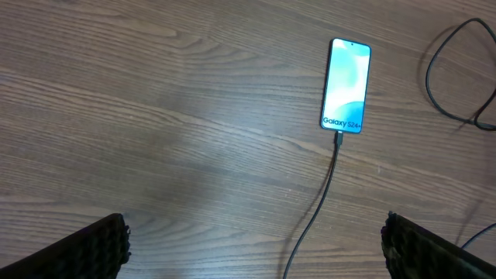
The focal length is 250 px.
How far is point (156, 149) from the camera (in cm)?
37.9
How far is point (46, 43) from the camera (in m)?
0.354
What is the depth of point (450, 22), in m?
0.485
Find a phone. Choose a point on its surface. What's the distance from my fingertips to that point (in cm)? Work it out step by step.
Where the fingertips would meet: at (246, 229), depth ≈ 9.5 cm
Phone: at (343, 108), depth ≈ 42.8 cm
Forward = object depth - fingertip depth = 42.8 - 9.5 = 33.3 cm
Right of the fingertips ≈ 16.3 cm
Down from the fingertips ≈ -8.8 cm
Distance = √(forward² + right² + down²) = √(33.3² + 16.3² + (-8.8)²) = 38.1 cm
